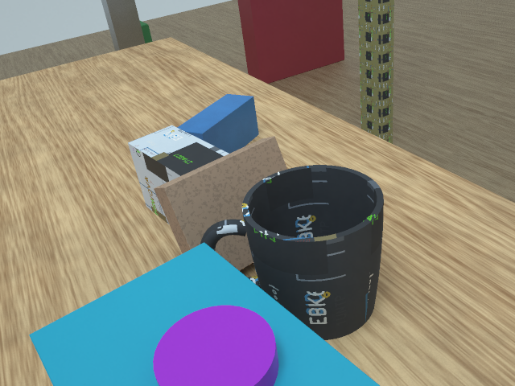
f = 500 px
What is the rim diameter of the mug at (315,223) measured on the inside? About 76 mm
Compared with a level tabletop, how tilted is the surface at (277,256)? About 88°
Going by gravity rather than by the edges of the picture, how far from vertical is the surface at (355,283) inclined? About 4°
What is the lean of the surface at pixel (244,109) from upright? About 1°
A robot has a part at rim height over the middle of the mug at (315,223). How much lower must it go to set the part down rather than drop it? About 78 mm
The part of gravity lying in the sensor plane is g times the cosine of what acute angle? About 31°
